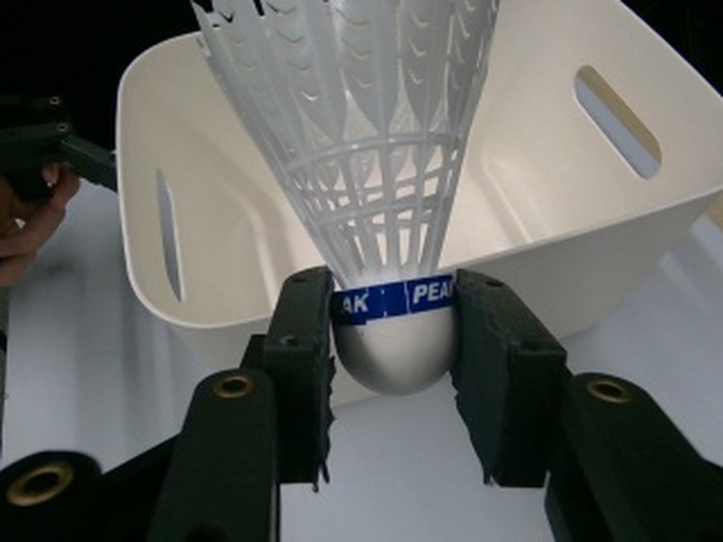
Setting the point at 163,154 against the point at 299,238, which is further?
the point at 299,238

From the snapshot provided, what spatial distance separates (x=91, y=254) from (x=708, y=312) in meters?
0.44

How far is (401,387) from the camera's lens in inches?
3.66

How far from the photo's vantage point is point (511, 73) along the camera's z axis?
0.35 metres

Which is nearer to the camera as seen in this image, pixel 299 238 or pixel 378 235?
pixel 378 235

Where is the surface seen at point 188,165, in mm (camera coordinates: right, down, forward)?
(-109, -66, 304)

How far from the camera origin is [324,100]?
83mm

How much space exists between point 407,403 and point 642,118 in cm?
20.8

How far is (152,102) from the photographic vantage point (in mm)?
268

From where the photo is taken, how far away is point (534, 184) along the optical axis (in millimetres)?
373

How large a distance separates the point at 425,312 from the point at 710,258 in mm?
356

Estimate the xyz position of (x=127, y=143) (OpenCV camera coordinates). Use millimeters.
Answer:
(-112, -61, 229)

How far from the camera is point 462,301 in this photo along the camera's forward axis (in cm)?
9.5

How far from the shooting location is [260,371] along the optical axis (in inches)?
2.84

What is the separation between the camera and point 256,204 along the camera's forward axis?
367mm

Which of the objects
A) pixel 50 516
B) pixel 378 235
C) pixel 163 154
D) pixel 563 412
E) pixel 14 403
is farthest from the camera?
pixel 14 403

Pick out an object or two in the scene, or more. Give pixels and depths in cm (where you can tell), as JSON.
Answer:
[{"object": "bin", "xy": [453, 226]}, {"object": "white plastic shuttlecock", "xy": [378, 145], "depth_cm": 8.6}]

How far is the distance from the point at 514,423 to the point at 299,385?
0.109 feet
